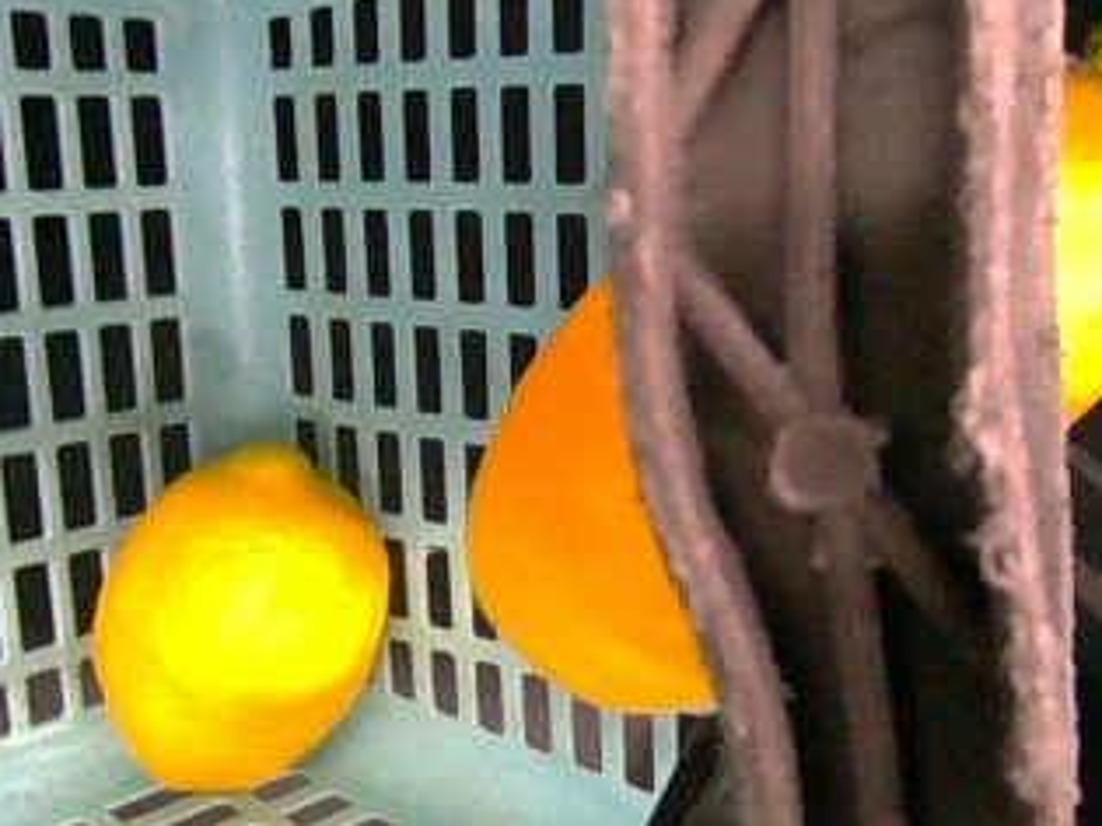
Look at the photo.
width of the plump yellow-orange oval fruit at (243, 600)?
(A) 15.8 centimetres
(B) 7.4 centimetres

B

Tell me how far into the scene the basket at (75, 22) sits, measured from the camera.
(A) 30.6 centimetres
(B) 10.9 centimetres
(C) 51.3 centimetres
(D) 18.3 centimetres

A

